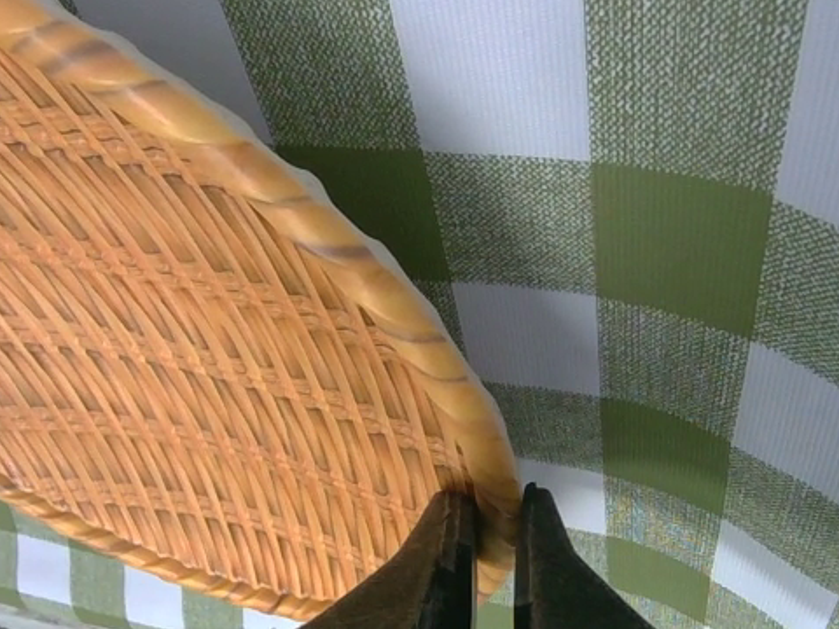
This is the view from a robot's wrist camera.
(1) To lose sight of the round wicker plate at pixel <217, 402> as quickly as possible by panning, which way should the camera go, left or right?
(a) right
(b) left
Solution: (a) right
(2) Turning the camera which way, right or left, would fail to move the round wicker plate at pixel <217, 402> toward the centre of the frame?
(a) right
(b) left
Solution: (a) right
